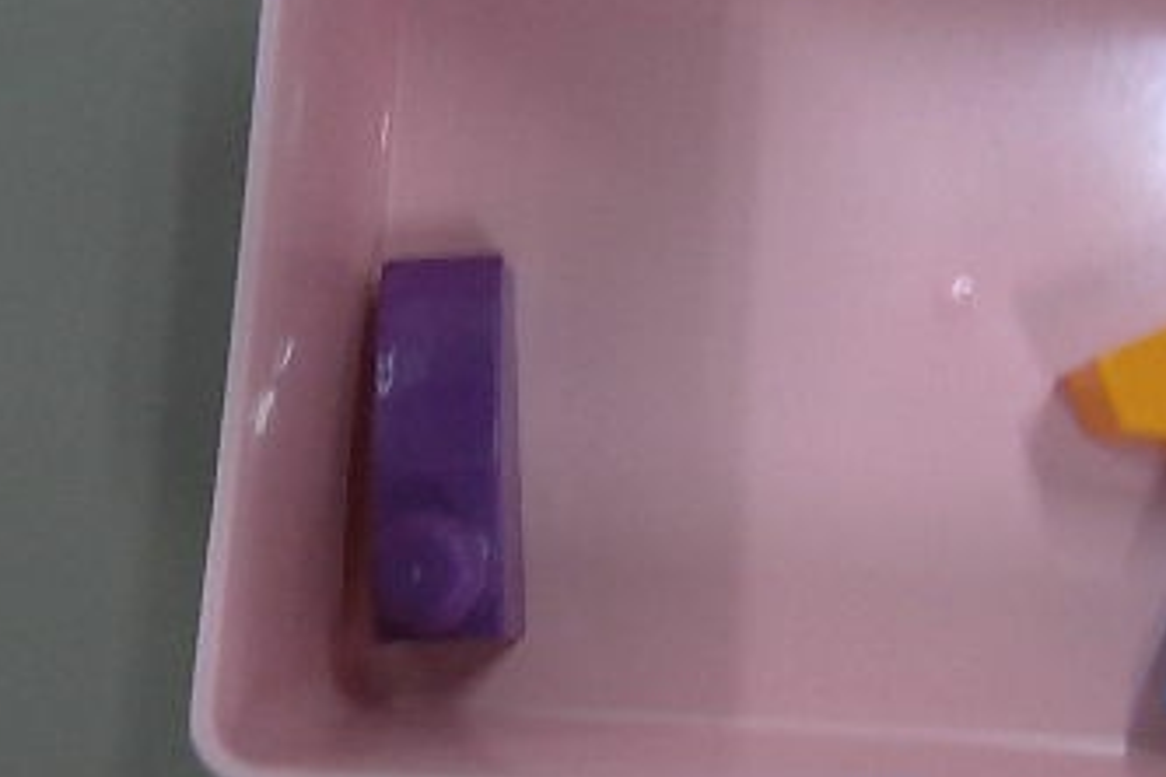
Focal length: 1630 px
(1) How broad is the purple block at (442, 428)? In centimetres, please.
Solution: 3.4 cm.
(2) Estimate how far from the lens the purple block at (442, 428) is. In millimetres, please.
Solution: 388 mm.
